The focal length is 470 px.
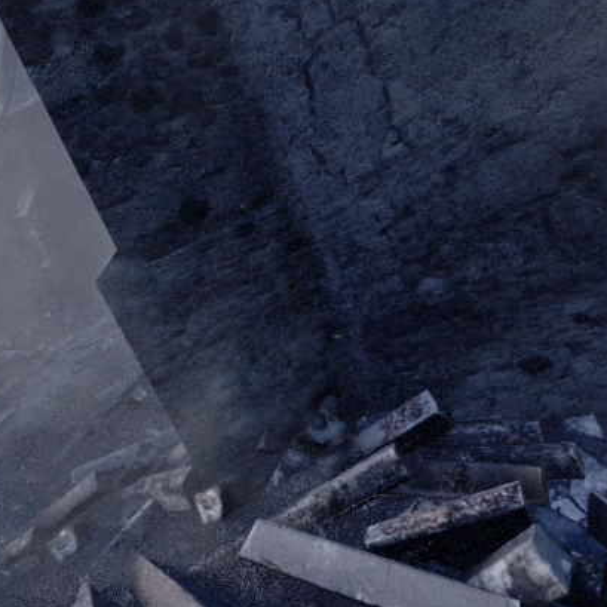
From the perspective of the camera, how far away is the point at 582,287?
321 centimetres

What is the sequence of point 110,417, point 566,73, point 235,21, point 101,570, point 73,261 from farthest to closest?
point 73,261, point 110,417, point 101,570, point 235,21, point 566,73

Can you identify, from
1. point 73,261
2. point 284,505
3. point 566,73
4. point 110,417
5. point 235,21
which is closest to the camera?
point 566,73

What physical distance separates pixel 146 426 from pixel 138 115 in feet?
13.2

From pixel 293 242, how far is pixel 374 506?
190 cm

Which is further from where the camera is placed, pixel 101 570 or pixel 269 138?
pixel 101 570

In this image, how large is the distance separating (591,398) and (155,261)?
3.21 m

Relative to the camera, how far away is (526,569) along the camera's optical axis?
2273mm

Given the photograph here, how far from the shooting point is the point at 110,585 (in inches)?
136

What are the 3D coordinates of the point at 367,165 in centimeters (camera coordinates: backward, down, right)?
(-322, -96, 43)

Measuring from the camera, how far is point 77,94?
112 inches

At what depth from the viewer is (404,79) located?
2961mm

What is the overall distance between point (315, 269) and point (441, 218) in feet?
3.20

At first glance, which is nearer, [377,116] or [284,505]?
[377,116]

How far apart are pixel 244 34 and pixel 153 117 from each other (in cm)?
82

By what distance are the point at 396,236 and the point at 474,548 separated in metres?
1.95

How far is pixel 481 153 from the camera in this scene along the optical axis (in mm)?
3027

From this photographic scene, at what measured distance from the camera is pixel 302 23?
9.71 feet

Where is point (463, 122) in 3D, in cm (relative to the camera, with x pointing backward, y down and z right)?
(-298, -115, 101)

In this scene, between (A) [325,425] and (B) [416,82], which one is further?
(A) [325,425]

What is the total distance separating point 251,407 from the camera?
3610 mm

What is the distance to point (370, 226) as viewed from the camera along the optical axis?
3.38 m

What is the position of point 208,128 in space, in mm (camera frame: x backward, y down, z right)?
(-3206, -1222, -660)
